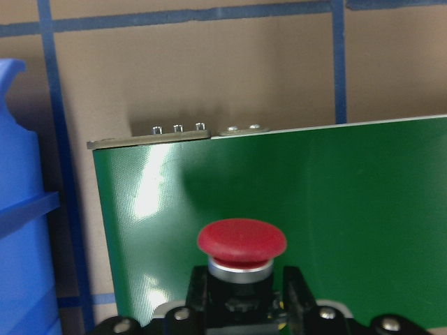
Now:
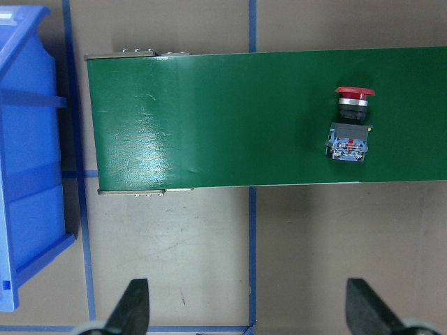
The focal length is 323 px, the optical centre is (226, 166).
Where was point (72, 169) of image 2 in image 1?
[74, 295]
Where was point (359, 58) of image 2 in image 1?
out of view
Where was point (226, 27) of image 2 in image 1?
[300, 71]
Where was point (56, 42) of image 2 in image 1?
[37, 109]
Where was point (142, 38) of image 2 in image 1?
[172, 94]
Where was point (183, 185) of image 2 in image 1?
out of view
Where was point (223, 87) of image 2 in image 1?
[325, 179]
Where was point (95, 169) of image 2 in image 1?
[109, 292]
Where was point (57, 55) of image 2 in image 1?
[40, 127]
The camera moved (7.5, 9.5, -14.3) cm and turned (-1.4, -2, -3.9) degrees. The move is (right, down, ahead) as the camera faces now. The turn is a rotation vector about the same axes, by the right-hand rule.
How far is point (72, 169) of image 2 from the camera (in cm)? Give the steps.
In image 1: (74, 295)
Lens distortion: small
With the camera's turn undone = (74, 295) rotated by (1.4, 2, 3.9) degrees = (81, 274)
Parallax in y = 274 - 169 = 105 px
Pixels from centre = 274 - 166 = 108 px
Depth = (focal length * move down - pixels from centre * move ahead) / parallax = (323 * 9.5 - 108 * (-14.3)) / 105 = (3068.5 - (-1544.4)) / 105 = 4612.9 / 105 = 43.9 cm
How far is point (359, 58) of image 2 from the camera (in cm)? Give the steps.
In image 1: out of view, so can't triangulate
Estimated depth ~ 34.5 cm
